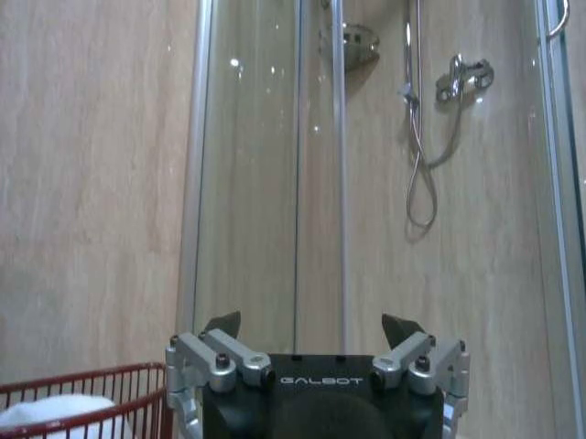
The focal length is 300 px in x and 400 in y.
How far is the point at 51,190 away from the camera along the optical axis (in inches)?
24.50

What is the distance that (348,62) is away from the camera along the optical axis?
146.6 centimetres

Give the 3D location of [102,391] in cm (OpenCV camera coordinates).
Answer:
(-40.4, 26.1, 61.6)

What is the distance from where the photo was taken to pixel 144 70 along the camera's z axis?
0.790 metres

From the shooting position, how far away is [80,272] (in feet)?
2.098

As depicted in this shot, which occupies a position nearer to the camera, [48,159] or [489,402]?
[48,159]

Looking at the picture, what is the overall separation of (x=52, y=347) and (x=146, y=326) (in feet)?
0.585

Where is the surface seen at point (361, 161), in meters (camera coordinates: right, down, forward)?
(0.309, -0.226, 1.438)

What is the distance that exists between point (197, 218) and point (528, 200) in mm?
1095

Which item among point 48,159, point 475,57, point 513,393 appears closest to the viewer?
point 48,159

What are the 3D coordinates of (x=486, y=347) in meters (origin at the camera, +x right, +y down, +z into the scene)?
(0.653, 0.320, 1.023)

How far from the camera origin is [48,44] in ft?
2.140

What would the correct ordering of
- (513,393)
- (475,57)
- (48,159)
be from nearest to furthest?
1. (48,159)
2. (513,393)
3. (475,57)

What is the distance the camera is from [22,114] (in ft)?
1.987

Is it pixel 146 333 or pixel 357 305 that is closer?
pixel 146 333

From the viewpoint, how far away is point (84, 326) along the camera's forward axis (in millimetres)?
634

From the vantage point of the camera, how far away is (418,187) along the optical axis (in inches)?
49.56

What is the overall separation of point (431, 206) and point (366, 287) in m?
0.374

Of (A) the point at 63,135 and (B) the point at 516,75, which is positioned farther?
(B) the point at 516,75

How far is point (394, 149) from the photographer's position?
1.351 meters

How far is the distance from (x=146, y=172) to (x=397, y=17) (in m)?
1.147

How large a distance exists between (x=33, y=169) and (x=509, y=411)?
138.1cm

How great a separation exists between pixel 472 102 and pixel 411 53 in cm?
32.5
